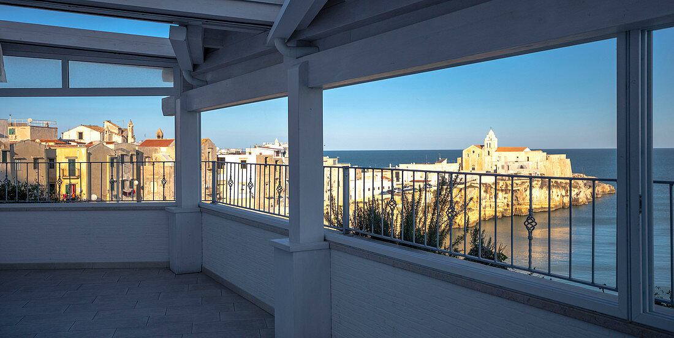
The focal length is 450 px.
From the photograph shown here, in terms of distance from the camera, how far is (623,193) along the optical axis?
177 centimetres

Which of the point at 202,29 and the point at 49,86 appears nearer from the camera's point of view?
the point at 202,29

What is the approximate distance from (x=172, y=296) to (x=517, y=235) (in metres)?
3.64

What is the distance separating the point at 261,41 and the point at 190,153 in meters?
2.26

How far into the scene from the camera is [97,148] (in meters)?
7.11

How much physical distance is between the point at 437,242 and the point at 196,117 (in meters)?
3.89

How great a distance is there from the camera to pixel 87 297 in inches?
187

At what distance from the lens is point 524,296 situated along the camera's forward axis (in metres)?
2.16

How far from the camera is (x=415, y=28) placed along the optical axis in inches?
98.6

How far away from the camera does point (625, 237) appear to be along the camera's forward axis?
5.80 feet

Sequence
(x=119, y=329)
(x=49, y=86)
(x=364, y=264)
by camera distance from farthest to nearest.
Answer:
(x=49, y=86) → (x=119, y=329) → (x=364, y=264)

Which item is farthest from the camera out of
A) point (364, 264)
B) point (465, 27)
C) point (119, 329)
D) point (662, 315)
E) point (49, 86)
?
point (49, 86)

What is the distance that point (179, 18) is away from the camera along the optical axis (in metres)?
3.55

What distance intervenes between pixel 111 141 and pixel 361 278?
6.89 meters

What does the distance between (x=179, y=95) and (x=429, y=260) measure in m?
4.21

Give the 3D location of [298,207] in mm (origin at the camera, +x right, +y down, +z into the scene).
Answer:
(-296, 296, 3500)

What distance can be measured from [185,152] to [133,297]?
6.04 feet

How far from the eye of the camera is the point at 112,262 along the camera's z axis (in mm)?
5957

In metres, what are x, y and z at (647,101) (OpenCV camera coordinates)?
(1.20, -0.26, 1.75)

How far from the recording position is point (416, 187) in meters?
5.21

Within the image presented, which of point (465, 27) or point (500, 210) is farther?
point (500, 210)

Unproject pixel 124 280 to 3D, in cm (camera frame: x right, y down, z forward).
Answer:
(-254, 133, 541)

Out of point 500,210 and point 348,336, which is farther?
point 500,210
